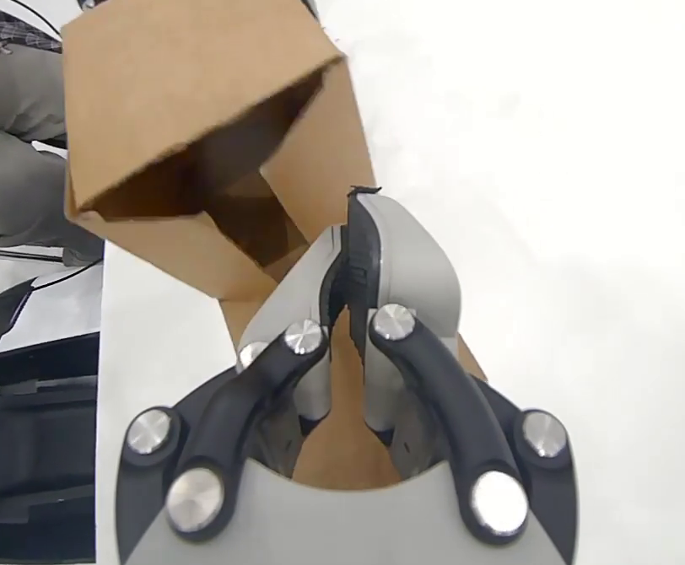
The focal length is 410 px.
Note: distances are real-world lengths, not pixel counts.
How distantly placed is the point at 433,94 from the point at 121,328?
1.075ft

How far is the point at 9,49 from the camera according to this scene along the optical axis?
0.577 metres

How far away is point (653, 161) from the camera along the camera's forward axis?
25.2cm

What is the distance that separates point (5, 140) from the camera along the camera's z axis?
1.944 feet

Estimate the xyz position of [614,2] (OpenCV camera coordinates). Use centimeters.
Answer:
(22.3, -22.8, 27.7)

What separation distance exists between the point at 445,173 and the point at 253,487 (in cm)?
27.0

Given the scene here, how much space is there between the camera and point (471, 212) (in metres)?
0.284

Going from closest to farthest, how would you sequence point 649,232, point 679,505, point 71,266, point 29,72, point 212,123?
point 212,123, point 679,505, point 649,232, point 29,72, point 71,266

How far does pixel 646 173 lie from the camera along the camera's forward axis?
0.253 metres

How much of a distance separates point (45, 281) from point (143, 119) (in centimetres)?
74.2

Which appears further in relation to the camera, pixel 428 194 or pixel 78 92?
pixel 428 194

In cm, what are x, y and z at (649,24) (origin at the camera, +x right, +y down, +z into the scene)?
(24.2, -20.1, 26.6)

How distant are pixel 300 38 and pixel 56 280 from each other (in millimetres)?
746

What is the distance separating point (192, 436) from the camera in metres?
0.071

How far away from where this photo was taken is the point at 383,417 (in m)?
0.090

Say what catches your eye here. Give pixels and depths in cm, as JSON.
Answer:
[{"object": "carton", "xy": [175, 72], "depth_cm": 11.5}]

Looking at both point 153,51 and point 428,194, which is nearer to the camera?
point 153,51

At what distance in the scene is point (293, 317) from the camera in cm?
9.2
